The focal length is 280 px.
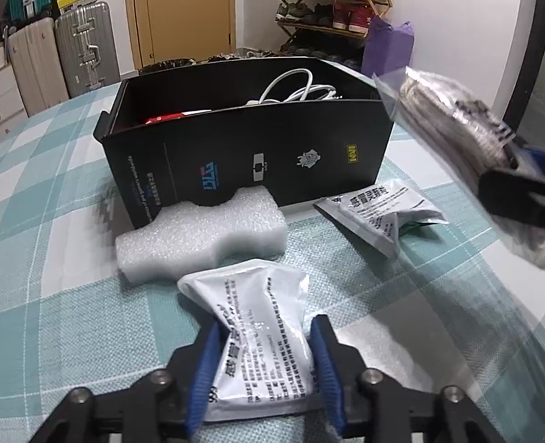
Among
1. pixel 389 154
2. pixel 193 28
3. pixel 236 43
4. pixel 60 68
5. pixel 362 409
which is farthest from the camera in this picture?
pixel 236 43

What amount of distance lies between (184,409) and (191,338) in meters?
0.064

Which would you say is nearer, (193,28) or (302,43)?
(302,43)

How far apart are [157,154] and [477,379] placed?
0.211m

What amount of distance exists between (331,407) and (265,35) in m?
2.539

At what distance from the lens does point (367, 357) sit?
4.71 inches

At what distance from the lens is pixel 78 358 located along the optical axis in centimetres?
10.6

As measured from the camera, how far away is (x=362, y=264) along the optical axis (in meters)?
0.161

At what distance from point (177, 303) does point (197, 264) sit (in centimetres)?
2.4

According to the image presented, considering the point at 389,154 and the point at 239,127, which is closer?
the point at 239,127

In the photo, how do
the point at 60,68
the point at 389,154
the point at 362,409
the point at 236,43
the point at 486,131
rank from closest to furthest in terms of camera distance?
the point at 362,409, the point at 486,131, the point at 389,154, the point at 60,68, the point at 236,43

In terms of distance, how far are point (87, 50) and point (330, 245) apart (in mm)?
1846

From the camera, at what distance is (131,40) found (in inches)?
66.66

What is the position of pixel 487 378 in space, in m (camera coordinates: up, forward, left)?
(-0.084, 0.105, -0.124)

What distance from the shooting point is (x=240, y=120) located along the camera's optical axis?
137 millimetres

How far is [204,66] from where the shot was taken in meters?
0.208

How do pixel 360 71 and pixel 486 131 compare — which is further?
pixel 360 71

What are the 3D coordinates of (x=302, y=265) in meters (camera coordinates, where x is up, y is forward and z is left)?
(-0.025, 0.158, -0.017)

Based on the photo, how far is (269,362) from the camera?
0.332 feet

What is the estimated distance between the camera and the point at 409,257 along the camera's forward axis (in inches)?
6.53

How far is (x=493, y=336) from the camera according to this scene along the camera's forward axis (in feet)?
0.406

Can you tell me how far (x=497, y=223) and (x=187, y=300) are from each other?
150 millimetres

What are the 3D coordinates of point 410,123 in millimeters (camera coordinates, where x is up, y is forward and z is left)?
(42, 102, -57)
